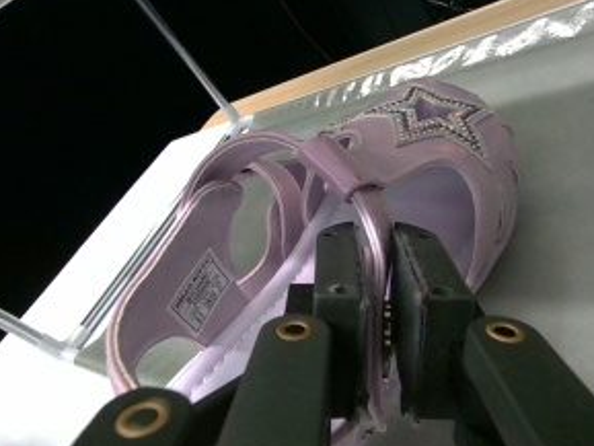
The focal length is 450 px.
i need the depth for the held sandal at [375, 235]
Estimated at 103 mm.
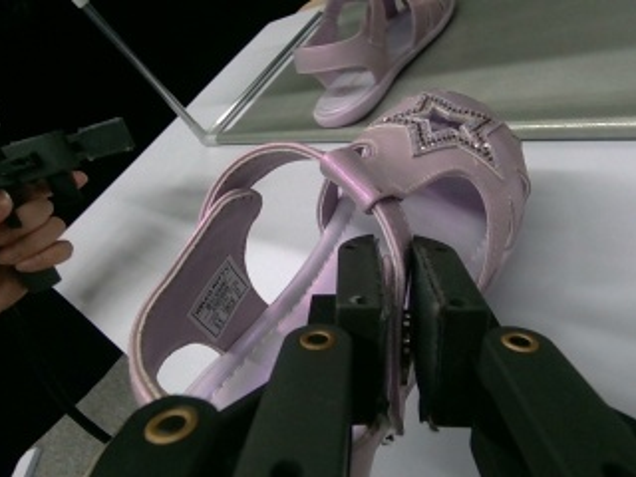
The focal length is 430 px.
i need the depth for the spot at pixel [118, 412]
Estimated at 1310 mm.
